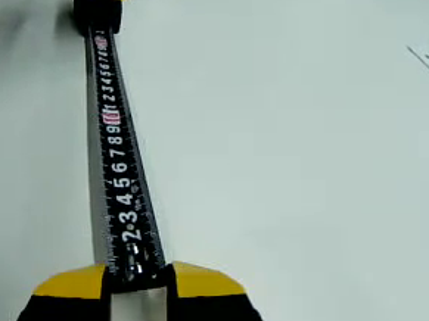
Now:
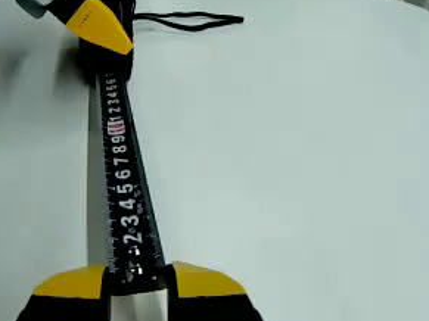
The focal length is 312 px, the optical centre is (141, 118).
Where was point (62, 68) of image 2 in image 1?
[59, 30]
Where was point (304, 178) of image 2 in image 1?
[285, 100]
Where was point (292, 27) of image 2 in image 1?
out of view
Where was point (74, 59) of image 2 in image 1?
[70, 19]
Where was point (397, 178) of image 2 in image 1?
[375, 104]
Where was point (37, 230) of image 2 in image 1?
[47, 150]
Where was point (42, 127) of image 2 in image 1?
[45, 72]
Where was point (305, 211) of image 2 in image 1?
[289, 125]
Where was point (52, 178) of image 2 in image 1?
[58, 109]
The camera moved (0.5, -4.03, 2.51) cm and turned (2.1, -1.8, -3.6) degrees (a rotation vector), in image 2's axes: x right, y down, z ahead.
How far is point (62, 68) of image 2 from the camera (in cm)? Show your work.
Match in image 1: (59, 30)
Lens distortion: too large to triangulate
Estimated depth ≈ 28.6 cm
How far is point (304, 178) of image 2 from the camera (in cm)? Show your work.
Match in image 1: (285, 100)
Lens distortion: too large to triangulate
Estimated depth ≈ 19.1 cm
